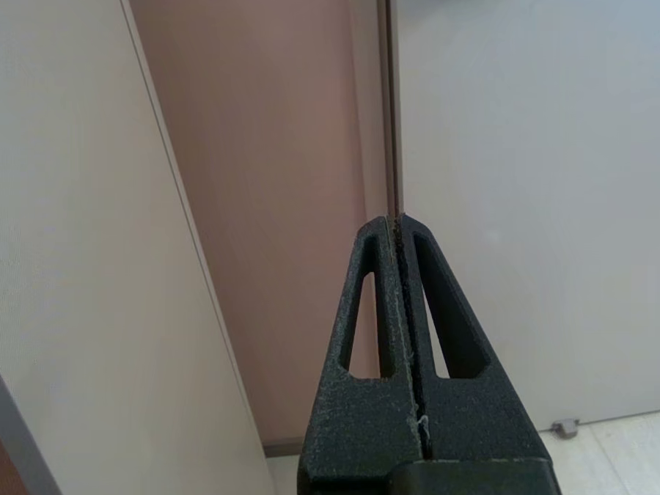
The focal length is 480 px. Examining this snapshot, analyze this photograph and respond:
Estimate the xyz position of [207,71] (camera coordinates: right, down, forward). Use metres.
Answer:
(-0.155, -0.223, 0.613)

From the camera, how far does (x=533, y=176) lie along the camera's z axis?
0.644 metres

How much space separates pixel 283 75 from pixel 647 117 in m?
0.480

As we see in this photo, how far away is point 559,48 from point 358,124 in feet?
0.851

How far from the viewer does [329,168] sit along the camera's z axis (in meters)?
0.682

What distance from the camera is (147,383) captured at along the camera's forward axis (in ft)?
1.407

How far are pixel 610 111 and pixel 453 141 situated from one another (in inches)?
8.15

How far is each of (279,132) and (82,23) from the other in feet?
1.001

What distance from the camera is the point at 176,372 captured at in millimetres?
504

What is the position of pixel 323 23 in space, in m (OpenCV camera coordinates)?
(-0.008, -0.274, 0.587)

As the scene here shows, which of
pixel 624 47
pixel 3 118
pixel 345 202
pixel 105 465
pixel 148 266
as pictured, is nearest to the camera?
pixel 3 118

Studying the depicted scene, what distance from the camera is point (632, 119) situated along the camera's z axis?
23.93 inches

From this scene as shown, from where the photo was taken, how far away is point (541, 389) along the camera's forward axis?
34.24 inches

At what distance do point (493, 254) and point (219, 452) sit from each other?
0.474 meters

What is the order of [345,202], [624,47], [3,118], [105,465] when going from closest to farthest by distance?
[3,118], [105,465], [624,47], [345,202]

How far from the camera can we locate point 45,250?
30.8 cm

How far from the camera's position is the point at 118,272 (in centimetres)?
40.0

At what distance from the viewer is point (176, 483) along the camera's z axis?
0.469 meters

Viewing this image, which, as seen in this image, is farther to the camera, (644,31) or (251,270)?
(251,270)

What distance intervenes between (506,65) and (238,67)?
1.087ft

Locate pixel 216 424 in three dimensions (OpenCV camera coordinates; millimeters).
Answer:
(-146, 230, 617)

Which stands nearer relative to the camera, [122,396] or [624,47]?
[122,396]
